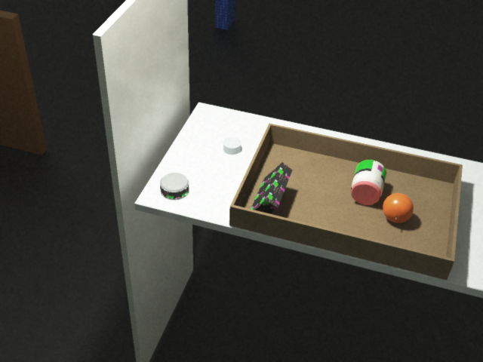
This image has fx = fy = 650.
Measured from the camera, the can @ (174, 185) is 1.9 m away.
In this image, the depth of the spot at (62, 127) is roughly 3.6 m.
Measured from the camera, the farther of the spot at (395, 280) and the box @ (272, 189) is the spot at (395, 280).
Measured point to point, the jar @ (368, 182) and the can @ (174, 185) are 0.6 m apart.
